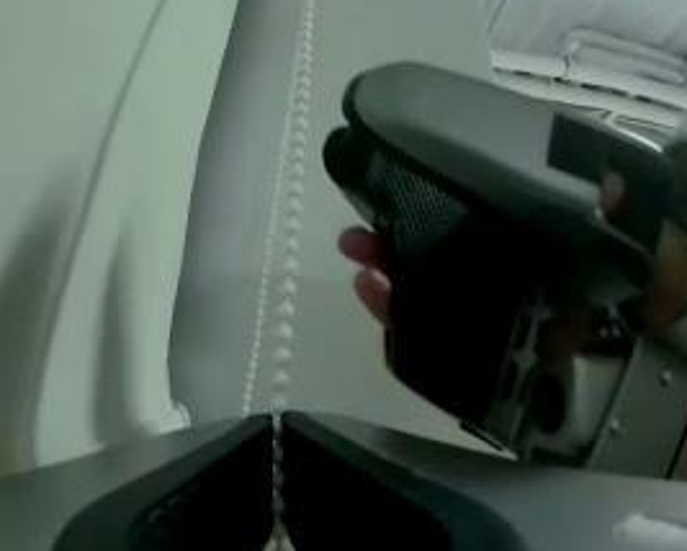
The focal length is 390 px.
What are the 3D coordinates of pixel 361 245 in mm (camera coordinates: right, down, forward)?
(7, -12, 157)

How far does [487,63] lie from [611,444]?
0.983 ft

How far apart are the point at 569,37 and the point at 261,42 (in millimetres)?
2354

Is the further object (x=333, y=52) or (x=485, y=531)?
(x=333, y=52)

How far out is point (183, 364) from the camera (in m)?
0.231

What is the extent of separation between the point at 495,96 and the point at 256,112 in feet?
0.685

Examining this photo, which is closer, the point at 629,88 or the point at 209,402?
the point at 209,402

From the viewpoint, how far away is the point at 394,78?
0.105m

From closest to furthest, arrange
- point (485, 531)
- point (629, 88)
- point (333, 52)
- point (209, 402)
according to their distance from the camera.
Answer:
1. point (485, 531)
2. point (209, 402)
3. point (333, 52)
4. point (629, 88)

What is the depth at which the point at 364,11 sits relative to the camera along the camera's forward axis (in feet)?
0.963

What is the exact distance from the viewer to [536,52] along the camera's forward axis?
2027mm

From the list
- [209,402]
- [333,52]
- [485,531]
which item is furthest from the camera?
[333,52]

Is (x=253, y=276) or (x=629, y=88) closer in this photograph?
(x=253, y=276)

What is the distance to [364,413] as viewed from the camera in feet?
0.773

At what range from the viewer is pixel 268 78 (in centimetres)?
27.0

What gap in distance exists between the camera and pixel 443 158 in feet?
0.331

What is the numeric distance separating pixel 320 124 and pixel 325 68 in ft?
0.178

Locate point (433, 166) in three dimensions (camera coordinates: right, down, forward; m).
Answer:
(0.025, -0.029, 0.103)

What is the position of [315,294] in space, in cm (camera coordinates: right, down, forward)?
(-1.8, 1.2, 24.6)

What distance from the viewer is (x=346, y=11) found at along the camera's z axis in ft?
0.959

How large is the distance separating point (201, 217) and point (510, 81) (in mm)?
2035

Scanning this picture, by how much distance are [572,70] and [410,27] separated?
193.9cm

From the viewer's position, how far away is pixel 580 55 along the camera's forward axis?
1.702m
